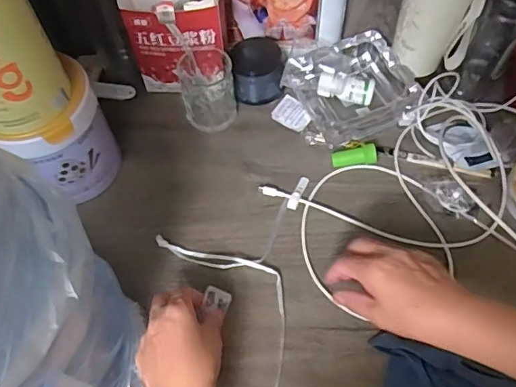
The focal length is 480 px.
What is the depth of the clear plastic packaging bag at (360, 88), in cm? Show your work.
Edge pixels: (318, 45), (383, 132)
Physical span ≈ 14.3 cm
Span in pixels = √((383 − 318)² + (132 − 45)²) = 109 px
Distance = focal length × physical span ÷ span in pixels = 480 × 14.3 ÷ 109 = 63.0 cm
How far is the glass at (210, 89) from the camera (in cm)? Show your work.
Edge pixels: (200, 47), (213, 132)
Physical span ≈ 11.2 cm
Span in pixels = √((213 − 200)² + (132 − 47)²) = 86 px
Distance = focal length × physical span ÷ span in pixels = 480 × 11.2 ÷ 86 = 62.5 cm
